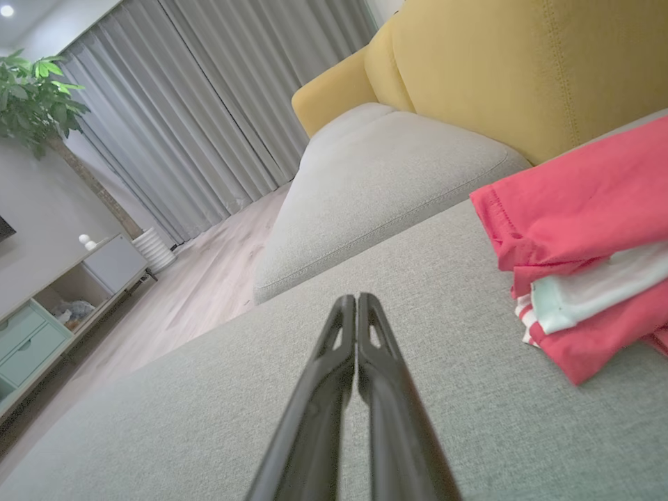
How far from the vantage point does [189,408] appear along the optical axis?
319mm

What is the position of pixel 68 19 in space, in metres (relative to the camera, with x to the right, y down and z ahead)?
(-2.343, -2.038, 3.182)

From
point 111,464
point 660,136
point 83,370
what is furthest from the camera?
point 83,370

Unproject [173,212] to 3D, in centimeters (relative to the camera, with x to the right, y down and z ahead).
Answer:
(-175.3, -40.9, 389.2)

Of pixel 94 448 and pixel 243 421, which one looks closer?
pixel 243 421

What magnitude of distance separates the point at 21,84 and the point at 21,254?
53.32 inches

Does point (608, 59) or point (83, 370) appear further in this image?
point (83, 370)

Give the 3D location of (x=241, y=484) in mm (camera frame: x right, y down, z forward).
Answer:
(-60, 151, 211)

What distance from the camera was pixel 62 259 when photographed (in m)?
2.639

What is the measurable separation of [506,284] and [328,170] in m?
0.818

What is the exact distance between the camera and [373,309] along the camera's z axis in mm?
98

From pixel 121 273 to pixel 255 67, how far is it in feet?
7.196

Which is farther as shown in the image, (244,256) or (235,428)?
(244,256)

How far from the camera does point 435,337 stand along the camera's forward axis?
22.6cm

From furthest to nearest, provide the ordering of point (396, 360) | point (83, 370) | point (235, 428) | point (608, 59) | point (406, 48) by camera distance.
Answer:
point (83, 370), point (406, 48), point (608, 59), point (235, 428), point (396, 360)

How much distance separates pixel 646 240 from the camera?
14.9 cm

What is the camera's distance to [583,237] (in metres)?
0.168

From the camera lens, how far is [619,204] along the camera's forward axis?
6.99 inches

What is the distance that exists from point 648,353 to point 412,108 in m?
1.540

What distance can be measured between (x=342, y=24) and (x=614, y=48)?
11.041ft

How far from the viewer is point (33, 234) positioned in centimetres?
254.9

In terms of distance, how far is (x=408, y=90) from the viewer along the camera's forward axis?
144.2 centimetres

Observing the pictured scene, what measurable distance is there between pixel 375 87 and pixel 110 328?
8.165 ft
